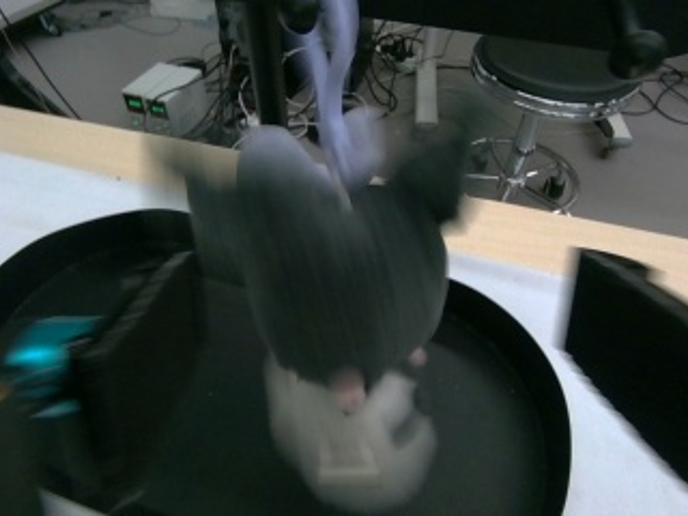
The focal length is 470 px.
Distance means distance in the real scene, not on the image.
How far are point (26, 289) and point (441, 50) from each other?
1.92 meters

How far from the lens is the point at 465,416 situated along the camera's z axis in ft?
0.75

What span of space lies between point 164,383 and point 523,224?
31.9 cm

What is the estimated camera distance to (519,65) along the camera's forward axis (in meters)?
0.88

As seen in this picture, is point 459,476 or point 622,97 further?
point 622,97

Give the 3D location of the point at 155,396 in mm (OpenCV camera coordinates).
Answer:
(-30, 22, 74)

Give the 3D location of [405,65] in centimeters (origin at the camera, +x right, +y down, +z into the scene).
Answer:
(23.3, -73.6, 178.9)

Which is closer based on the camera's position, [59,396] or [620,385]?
[59,396]

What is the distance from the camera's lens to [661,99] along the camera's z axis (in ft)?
5.49

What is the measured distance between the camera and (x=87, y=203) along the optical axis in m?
0.33

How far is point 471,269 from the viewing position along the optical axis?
0.975ft

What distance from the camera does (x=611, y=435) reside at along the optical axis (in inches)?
8.94

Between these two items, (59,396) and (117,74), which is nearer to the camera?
(59,396)

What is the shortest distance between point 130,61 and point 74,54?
0.841ft

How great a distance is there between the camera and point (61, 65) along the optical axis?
1.84 meters

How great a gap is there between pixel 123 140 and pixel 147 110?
3.742 feet

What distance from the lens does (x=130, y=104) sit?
4.679 feet
